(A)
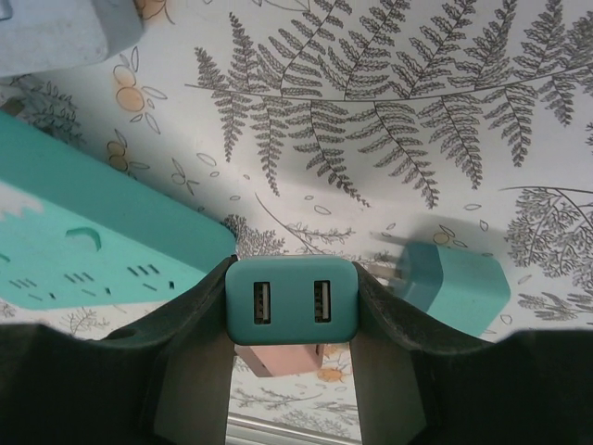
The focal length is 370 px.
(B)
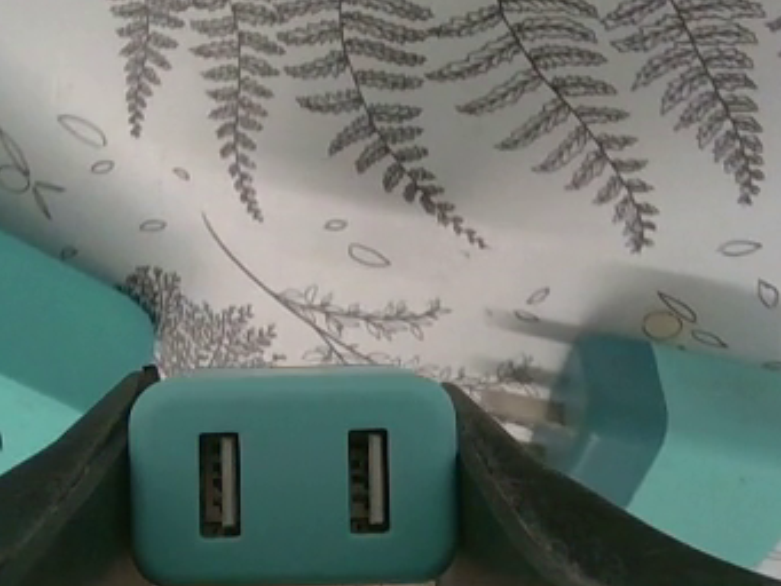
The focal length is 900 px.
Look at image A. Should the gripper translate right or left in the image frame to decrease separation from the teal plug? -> right
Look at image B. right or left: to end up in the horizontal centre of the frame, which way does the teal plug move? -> left
